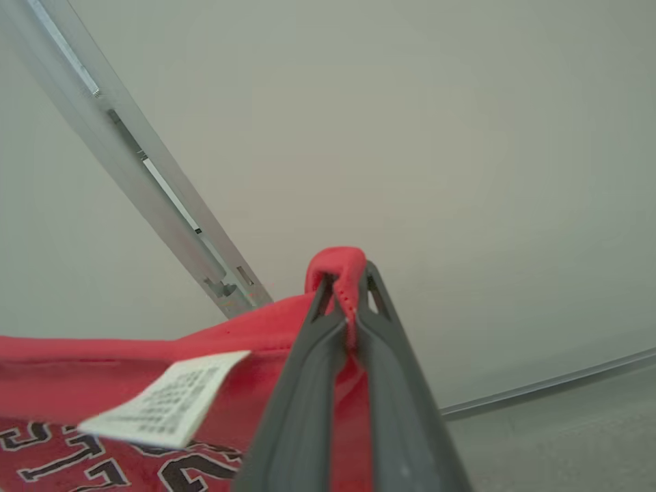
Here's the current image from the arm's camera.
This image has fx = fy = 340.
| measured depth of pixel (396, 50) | 35.5 cm. |
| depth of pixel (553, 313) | 50.7 cm. |
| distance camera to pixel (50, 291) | 52.9 cm. |
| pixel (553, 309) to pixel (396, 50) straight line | 43.9 cm. |
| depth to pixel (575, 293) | 48.8 cm. |
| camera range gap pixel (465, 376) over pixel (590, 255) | 12.1 cm. |
